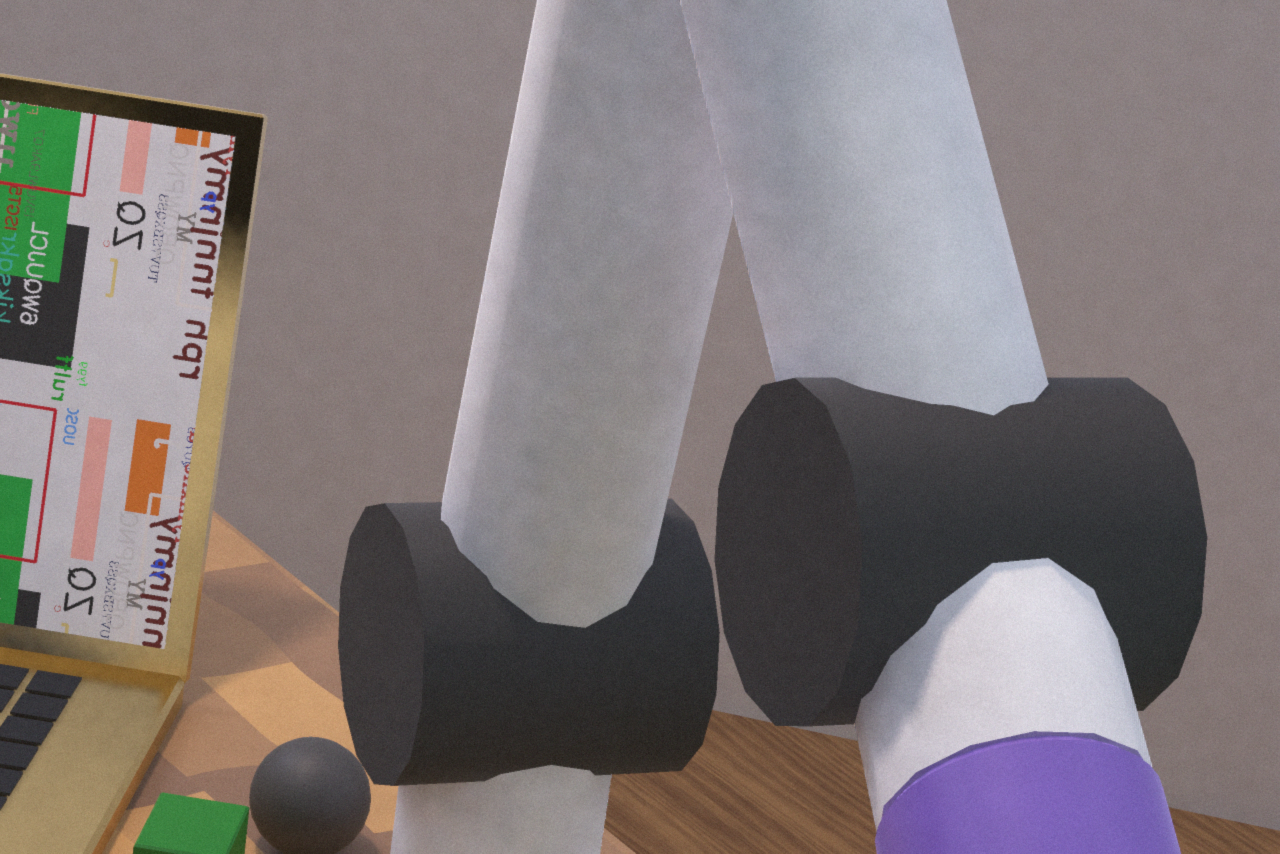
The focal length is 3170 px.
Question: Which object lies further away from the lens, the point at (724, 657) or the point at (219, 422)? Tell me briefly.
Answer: I'd go with the point at (724, 657).

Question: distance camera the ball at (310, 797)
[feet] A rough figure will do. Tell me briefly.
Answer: The camera is 3 feet from the ball at (310, 797).

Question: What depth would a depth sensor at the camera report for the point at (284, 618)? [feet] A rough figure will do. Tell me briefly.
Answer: The depth is 4 feet.

